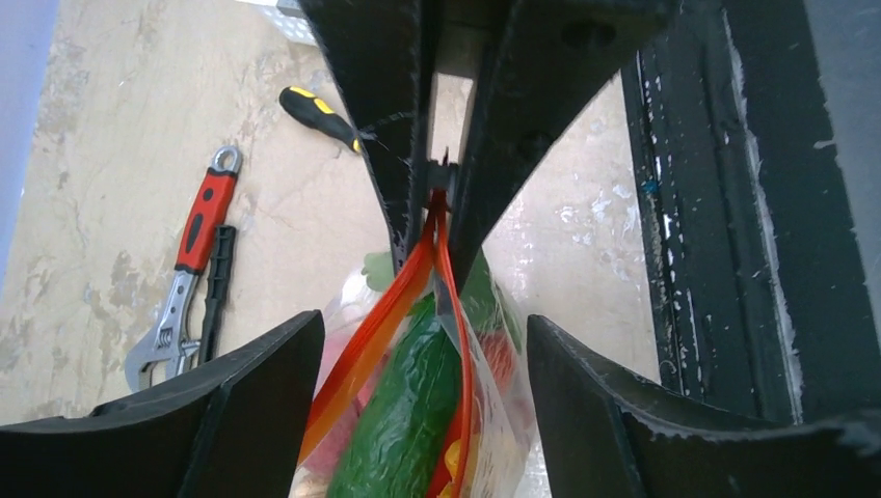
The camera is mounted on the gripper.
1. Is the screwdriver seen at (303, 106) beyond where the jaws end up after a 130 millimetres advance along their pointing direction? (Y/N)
Y
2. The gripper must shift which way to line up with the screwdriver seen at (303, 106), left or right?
left
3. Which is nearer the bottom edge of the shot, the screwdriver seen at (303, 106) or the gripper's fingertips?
the gripper's fingertips
